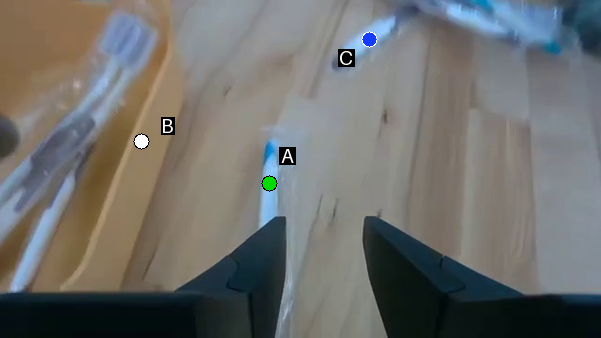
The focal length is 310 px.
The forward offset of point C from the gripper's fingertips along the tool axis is 6.9 inches.
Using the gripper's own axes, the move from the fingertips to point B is 3.7 inches to the left, 0.6 inches up and 2.2 inches forward.
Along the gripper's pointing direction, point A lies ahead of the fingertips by 3.3 inches.
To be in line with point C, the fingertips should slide 1.8 inches to the right.
